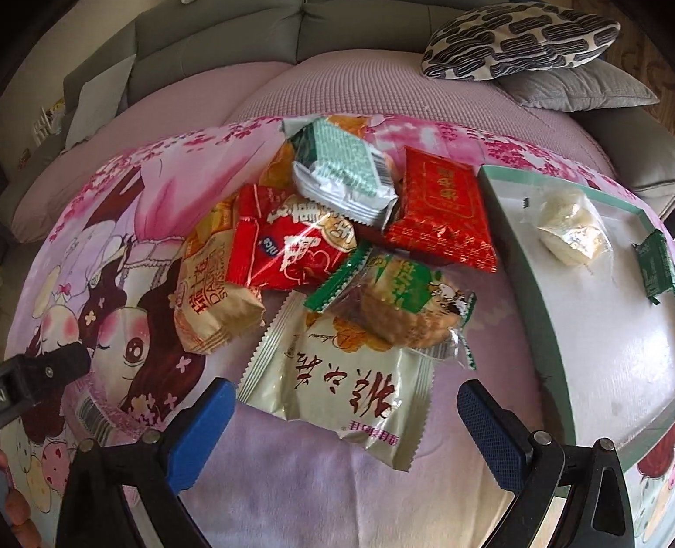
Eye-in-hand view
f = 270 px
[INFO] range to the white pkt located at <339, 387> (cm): 10
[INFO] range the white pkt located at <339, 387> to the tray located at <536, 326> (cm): 11
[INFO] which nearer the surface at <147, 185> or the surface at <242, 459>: surface at <242, 459>
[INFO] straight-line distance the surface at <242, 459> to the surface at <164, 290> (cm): 13
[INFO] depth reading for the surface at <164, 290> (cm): 16
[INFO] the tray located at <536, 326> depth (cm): 12
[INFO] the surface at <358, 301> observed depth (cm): 12
